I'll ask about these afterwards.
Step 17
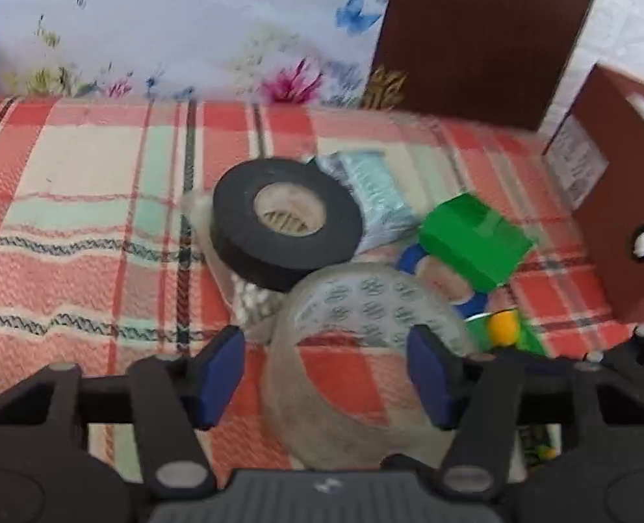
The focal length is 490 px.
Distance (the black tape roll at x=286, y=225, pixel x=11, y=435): 0.183 m
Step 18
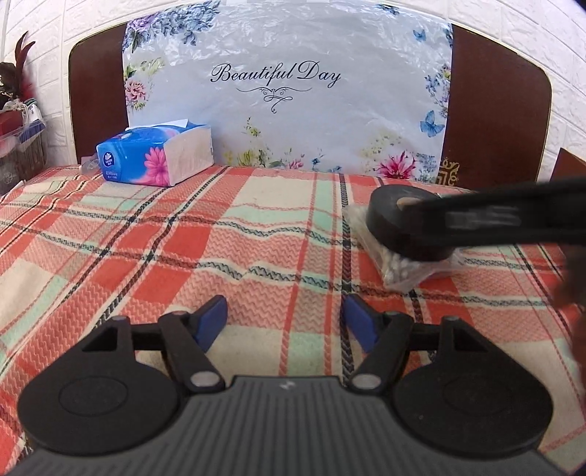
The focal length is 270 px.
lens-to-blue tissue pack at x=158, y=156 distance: 0.281 m
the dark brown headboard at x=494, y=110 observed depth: 0.281 m
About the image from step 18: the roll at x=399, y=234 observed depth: 0.170 m
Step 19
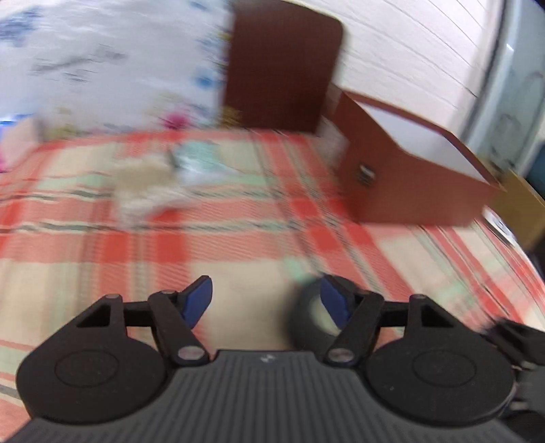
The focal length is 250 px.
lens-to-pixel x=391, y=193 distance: 0.260 m
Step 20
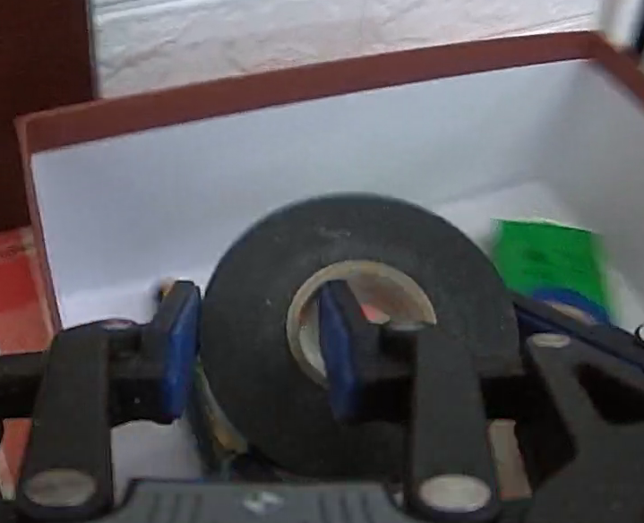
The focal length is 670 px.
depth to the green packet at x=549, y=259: 0.334 m
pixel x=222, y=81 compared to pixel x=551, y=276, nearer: pixel x=222, y=81
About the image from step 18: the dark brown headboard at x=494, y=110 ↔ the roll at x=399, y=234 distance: 0.318 m
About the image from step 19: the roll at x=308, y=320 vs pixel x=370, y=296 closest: pixel x=370, y=296
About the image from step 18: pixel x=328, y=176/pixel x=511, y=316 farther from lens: pixel x=328, y=176
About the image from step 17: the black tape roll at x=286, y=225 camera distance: 0.237 m
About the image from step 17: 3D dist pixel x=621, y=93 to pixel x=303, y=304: 0.291 m
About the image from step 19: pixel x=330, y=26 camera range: 0.339 m
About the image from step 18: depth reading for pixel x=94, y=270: 0.177 m
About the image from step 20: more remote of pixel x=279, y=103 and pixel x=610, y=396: pixel x=279, y=103
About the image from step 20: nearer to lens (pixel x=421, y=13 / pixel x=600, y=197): pixel x=600, y=197
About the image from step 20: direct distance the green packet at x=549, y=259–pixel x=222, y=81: 0.192 m
